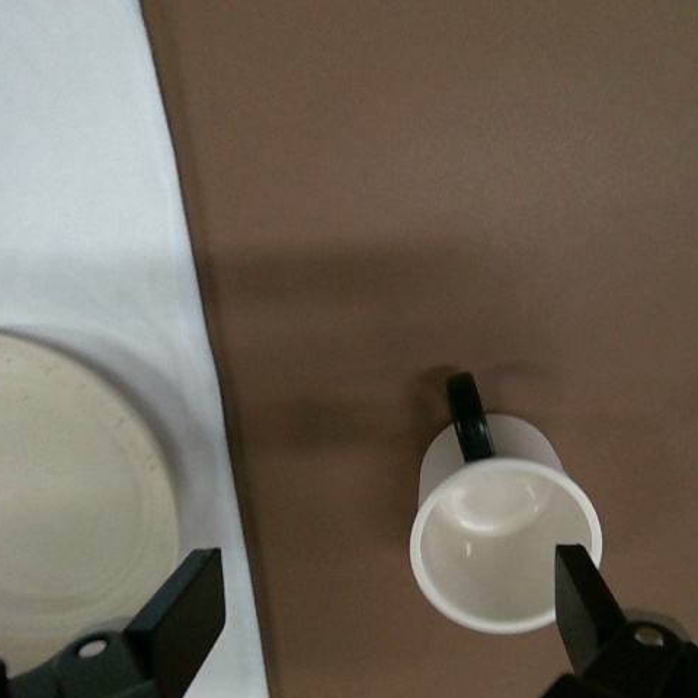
Turn this picture through a full turn: is the mug at (503,538) then on the right or left of it?
Right.
Taking the mug at (503,538) as zero, is the gripper's sideways error toward the camera's right or left?
Left.
